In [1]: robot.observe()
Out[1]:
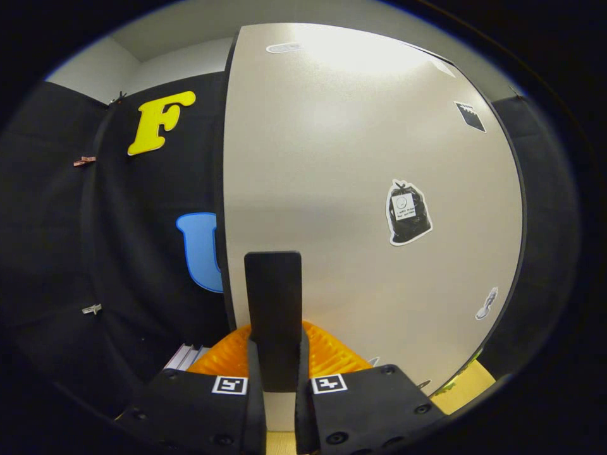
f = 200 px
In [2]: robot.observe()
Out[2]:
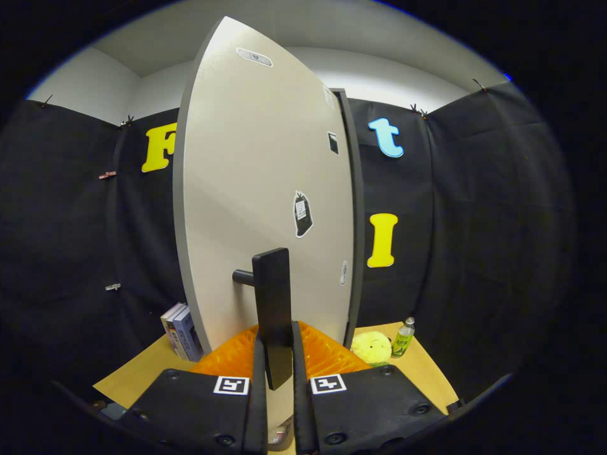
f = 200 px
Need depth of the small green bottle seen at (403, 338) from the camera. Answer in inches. roughly 21.7 inches
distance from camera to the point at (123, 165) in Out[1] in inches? roughly 20.9 inches
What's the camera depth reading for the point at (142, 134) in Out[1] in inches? roughly 20.0 inches
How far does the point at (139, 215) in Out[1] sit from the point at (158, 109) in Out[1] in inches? roughly 19.3 inches
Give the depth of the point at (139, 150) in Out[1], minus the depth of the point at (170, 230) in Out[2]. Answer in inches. -10.8 inches
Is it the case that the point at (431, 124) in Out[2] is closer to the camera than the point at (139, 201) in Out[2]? no
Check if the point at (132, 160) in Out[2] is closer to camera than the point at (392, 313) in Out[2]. yes
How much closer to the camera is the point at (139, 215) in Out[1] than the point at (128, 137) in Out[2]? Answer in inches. 6.4 inches
